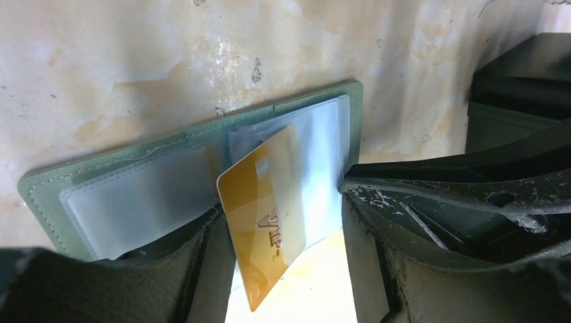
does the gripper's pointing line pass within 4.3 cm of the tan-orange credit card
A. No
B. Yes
B. Yes
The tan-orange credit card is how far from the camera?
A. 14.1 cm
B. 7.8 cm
A. 14.1 cm
